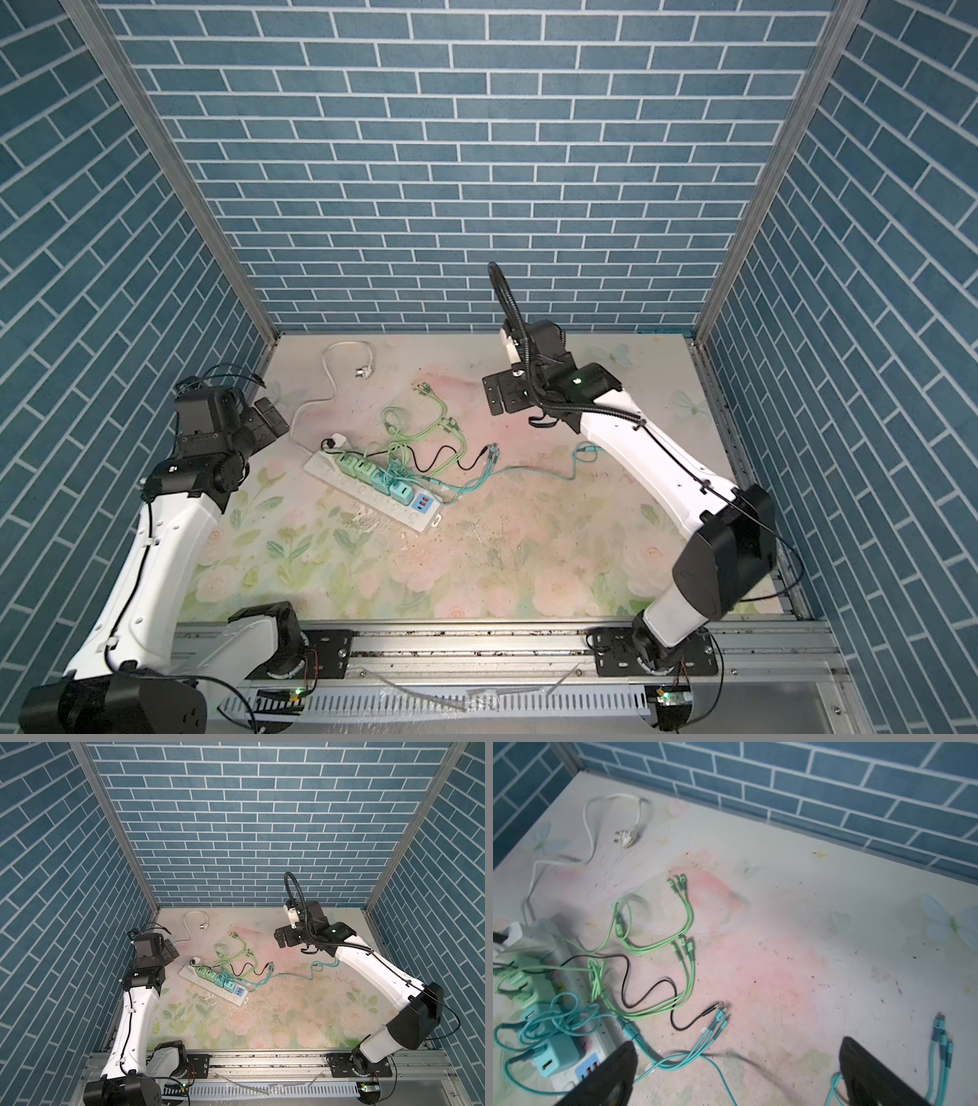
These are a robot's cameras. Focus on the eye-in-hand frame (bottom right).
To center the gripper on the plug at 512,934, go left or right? Left.
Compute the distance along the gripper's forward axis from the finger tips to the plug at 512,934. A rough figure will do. Approx. 0.21m.
